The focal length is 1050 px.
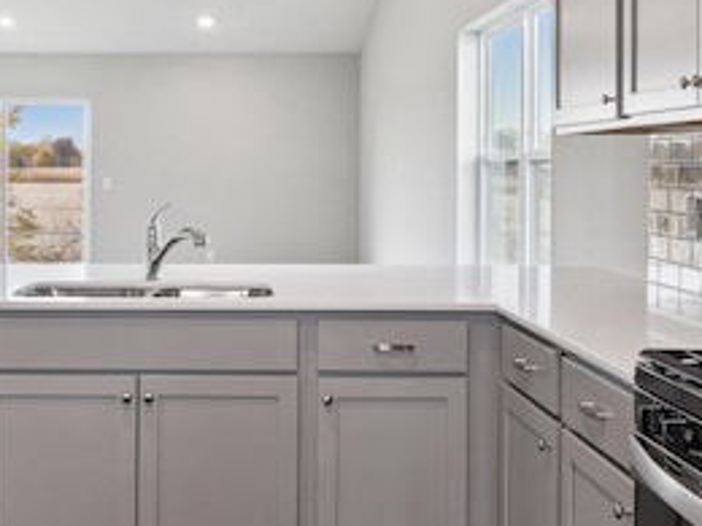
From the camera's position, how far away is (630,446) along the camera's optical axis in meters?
1.89

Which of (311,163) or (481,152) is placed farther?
(311,163)

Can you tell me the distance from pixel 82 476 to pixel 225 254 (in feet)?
22.7

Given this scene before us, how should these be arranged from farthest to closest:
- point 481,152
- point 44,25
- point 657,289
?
point 44,25, point 481,152, point 657,289

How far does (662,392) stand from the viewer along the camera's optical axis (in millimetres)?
1695

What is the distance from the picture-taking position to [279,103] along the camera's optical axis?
31.8 ft

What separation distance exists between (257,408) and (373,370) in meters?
0.32

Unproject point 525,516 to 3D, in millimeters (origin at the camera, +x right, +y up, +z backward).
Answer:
(408, -602, -2622)

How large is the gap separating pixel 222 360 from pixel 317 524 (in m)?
0.50

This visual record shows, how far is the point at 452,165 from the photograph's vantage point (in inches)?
223

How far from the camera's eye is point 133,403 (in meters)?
2.75

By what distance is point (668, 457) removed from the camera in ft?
5.40

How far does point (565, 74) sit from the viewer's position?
284 centimetres

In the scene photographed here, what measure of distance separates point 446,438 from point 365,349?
316 mm

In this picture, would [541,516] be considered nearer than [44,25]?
Yes

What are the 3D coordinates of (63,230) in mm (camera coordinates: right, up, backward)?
(-2699, 301, -9616)

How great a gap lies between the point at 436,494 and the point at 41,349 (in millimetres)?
1108

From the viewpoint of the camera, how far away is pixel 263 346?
2.79 metres

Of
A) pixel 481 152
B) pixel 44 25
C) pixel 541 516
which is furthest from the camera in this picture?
pixel 44 25

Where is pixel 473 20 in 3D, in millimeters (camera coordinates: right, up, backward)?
(585, 1177, -5099)

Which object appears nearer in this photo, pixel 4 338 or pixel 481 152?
pixel 4 338

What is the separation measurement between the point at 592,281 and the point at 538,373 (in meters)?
0.85

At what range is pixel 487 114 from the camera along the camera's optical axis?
530 centimetres
